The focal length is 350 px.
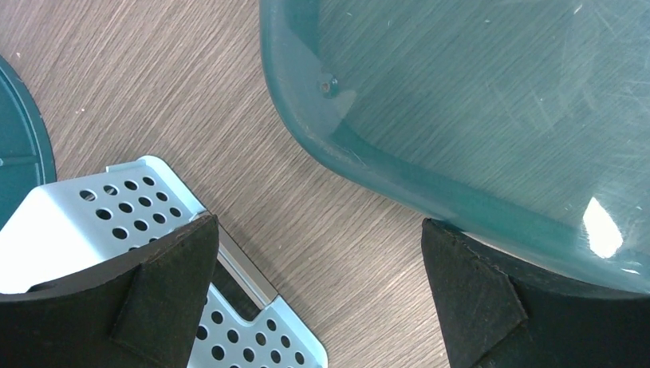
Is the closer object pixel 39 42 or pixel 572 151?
pixel 572 151

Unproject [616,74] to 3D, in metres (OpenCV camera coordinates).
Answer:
(0.153, -0.057, 0.179)

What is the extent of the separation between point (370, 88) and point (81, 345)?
18.4 cm

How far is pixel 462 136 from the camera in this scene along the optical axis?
0.660ft

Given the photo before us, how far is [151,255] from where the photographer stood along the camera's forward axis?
0.321ft

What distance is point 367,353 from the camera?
237 mm

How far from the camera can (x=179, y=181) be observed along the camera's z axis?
250 millimetres

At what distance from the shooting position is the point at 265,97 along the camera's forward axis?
227 mm

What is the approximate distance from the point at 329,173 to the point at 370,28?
91mm

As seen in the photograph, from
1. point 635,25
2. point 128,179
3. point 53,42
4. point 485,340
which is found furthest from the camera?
point 53,42

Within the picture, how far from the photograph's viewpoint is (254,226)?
24.3 centimetres

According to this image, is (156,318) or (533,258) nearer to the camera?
(156,318)

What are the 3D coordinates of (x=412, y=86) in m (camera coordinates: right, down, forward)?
(0.052, -0.058, 0.204)

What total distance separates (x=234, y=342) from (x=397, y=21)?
0.697ft

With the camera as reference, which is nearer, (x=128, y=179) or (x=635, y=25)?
(x=635, y=25)

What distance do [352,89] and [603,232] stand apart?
0.164 meters

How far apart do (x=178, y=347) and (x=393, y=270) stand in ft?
0.480

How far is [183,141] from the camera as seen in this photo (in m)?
0.247

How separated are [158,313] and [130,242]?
0.390ft

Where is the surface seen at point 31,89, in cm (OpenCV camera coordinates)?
(-23.5, -7.5, 27.3)

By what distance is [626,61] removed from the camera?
0.177 metres

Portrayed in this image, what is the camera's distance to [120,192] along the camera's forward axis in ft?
0.707

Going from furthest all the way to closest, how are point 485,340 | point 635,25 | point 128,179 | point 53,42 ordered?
point 53,42, point 128,179, point 635,25, point 485,340
